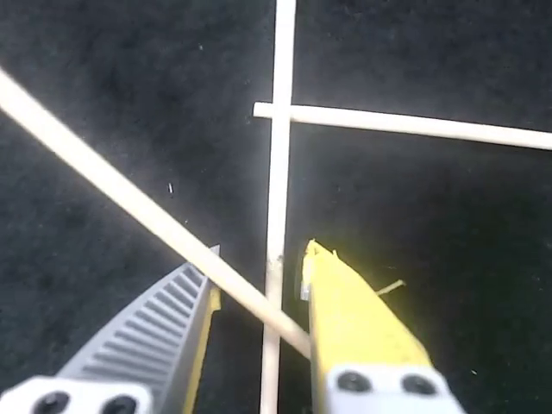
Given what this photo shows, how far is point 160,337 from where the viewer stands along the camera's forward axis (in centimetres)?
8.8

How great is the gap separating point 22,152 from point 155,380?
10.3 centimetres

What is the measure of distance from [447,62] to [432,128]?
1.02 inches

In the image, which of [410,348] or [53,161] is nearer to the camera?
[410,348]

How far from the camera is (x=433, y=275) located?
0.466ft

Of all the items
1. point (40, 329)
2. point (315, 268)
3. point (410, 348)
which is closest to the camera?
point (410, 348)

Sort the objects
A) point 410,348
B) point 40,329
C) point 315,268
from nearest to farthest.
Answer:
point 410,348 → point 315,268 → point 40,329

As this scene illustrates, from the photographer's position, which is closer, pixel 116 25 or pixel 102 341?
pixel 102 341

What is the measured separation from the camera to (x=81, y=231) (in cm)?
14.0

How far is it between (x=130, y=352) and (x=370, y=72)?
0.119m

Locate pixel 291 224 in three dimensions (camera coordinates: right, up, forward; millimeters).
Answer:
(9, -9, 141)

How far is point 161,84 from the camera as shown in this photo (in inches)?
5.52

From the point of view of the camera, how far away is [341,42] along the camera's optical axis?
0.468 ft

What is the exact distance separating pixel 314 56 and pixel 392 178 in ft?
0.172

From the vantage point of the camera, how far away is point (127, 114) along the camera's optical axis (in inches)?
5.51

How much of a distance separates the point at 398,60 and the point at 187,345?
11.9 centimetres

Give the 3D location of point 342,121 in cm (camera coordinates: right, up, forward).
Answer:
(2.7, 2.9, 14.1)

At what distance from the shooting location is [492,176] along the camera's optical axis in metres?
0.143

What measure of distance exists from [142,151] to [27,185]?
4.2 centimetres

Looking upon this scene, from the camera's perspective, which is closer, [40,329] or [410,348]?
[410,348]

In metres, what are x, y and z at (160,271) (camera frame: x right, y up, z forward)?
(-0.038, -0.025, 0.140)

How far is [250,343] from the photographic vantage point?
14.1 cm

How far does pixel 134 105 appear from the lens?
140 mm
